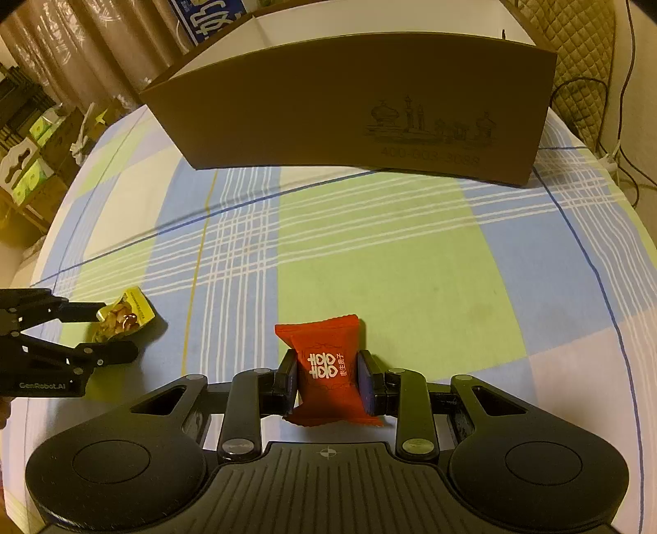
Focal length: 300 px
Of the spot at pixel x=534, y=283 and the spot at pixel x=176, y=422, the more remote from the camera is the spot at pixel x=534, y=283.
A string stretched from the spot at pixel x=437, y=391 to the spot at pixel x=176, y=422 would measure 8 cm.
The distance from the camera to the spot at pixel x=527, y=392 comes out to 14 cm.
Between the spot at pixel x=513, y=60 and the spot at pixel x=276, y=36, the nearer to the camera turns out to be the spot at pixel x=513, y=60.
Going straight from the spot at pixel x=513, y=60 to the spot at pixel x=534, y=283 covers 14 cm.
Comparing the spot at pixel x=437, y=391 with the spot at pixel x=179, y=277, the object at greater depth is the spot at pixel x=179, y=277.
